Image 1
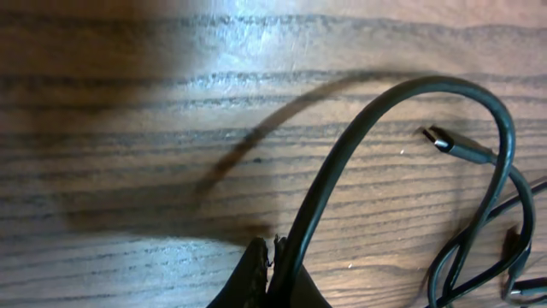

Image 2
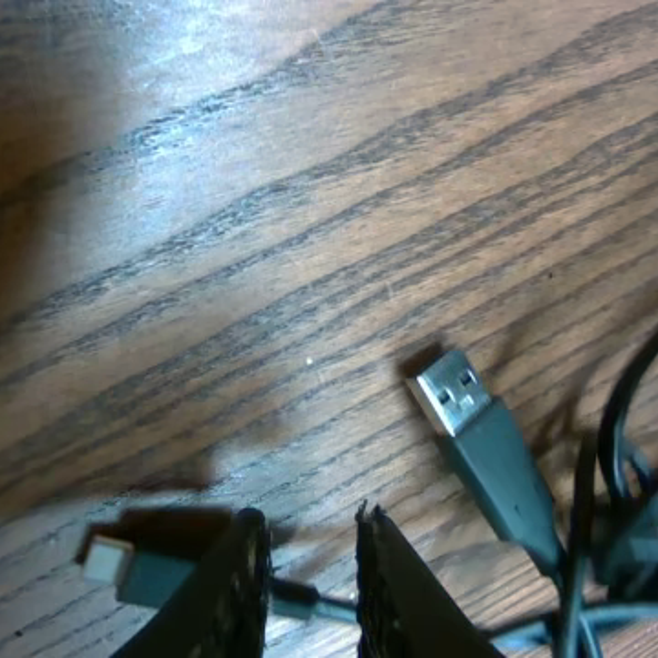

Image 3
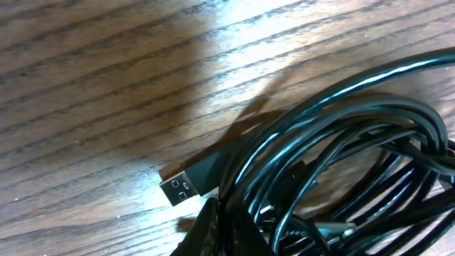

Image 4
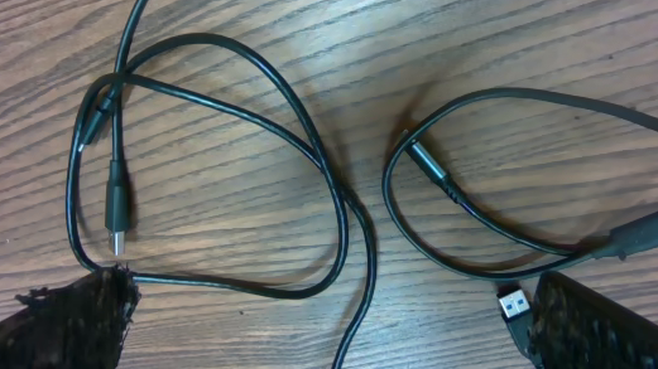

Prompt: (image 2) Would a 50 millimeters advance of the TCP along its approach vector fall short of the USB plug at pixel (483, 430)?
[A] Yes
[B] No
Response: B

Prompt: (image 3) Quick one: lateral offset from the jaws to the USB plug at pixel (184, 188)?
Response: Left 19 millimeters

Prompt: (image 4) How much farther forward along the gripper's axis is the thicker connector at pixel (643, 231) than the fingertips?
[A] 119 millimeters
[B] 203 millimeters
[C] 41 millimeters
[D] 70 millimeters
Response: D

